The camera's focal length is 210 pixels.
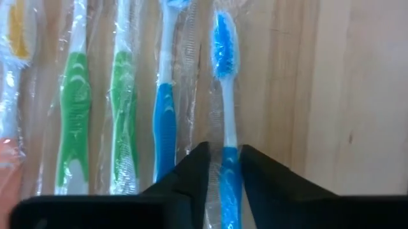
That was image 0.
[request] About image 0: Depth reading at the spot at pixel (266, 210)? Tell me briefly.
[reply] 7cm or so.
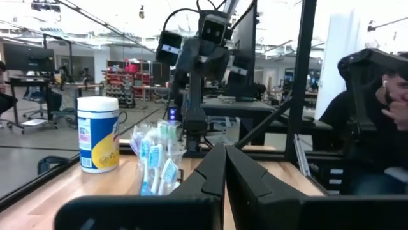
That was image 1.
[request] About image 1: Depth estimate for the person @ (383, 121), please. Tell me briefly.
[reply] Approximately 73cm.
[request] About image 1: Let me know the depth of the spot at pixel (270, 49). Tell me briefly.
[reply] 454cm or so.
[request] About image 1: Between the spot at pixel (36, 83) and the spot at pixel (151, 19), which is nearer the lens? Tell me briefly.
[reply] Going with the spot at pixel (36, 83).
